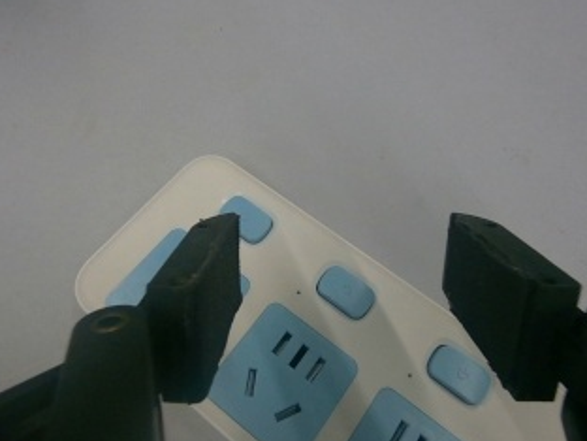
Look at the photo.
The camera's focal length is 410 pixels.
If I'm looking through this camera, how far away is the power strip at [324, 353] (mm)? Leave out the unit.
123
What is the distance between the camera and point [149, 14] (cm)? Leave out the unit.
22.2
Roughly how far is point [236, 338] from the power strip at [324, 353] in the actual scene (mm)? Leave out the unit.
27
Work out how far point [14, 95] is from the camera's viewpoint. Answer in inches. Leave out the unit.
7.8
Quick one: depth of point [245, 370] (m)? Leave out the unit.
0.121
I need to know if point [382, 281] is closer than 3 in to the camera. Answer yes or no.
No
